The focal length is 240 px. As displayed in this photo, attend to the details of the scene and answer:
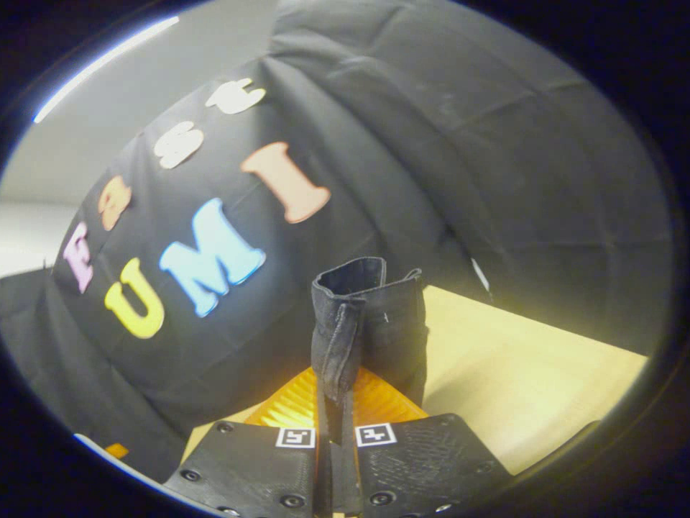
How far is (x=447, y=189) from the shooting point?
0.68 meters

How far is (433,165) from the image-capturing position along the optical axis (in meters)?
0.66

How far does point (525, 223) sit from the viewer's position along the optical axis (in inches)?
19.15

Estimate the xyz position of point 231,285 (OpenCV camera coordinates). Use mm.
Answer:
(-346, 90, 644)

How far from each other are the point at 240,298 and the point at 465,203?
78.7 centimetres

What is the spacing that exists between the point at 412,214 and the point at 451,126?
377 millimetres

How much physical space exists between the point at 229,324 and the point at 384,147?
2.844 feet

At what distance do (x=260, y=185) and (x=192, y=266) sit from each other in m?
0.37

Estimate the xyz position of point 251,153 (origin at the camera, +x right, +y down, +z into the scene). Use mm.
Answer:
(-316, -415, 673)

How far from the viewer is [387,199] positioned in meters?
0.77

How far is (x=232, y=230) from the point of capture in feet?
2.13

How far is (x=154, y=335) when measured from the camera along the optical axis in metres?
0.60

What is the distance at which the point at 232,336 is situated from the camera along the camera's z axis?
0.65 meters

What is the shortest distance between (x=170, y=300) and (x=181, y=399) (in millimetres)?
542

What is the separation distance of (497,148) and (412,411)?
61.8cm

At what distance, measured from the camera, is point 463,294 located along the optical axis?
0.81 metres

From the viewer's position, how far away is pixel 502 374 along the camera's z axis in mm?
280

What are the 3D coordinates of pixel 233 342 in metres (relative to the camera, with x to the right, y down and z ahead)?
(-0.361, 0.311, 0.649)
